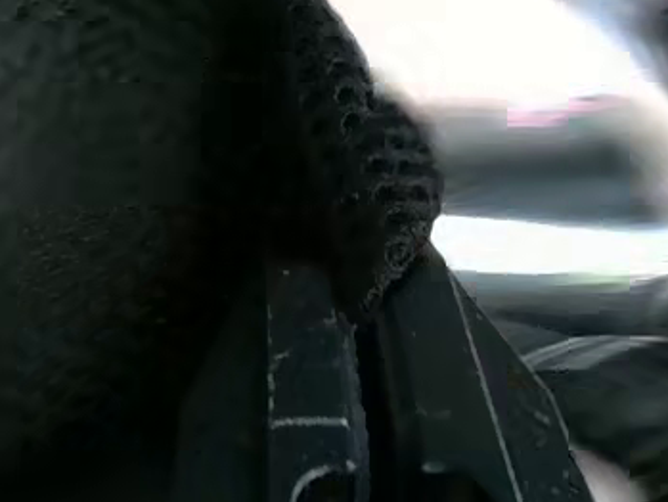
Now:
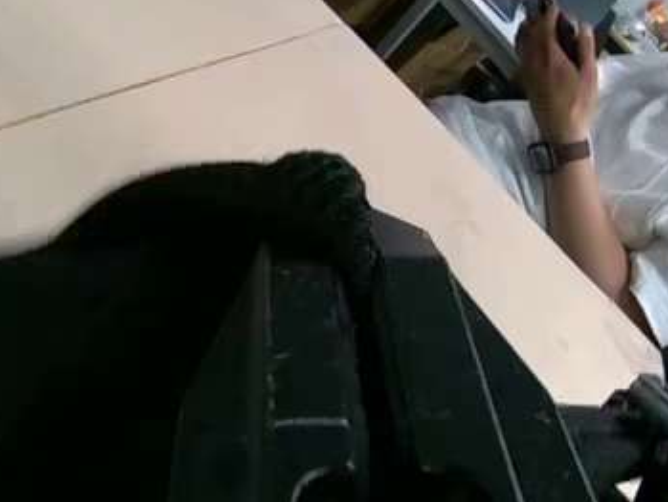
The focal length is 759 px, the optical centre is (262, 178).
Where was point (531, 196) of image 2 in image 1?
[663, 62]
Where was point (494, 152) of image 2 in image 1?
[621, 22]
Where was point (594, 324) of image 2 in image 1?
out of view
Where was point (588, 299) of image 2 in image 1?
out of view
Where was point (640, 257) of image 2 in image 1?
out of view
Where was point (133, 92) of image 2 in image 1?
out of view
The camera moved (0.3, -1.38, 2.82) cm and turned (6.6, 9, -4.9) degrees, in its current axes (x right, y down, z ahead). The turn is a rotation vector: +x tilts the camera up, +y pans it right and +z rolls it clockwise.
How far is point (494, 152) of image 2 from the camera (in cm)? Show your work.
In image 1: (621, 22)
Lens distortion: small
With the camera's turn undone = (621, 22) rotated by (-6.6, -9, 4.9) degrees = (488, 142)
Parallax in y = 142 - 152 = -10 px
Pixels from centre = 142 - 178 = -36 px
Depth = (focal length · move down - pixels from centre · move ahead) / parallax = (759 · (-1.38) - (-36) · 2.82) / (-10) = (-1047.42 - (-101.52)) / (-10) = -945.9 / (-10) = 94.6 cm
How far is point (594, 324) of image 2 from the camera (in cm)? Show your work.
In image 1: out of view, so can't triangulate
Depth by eye ≈ 59.6 cm
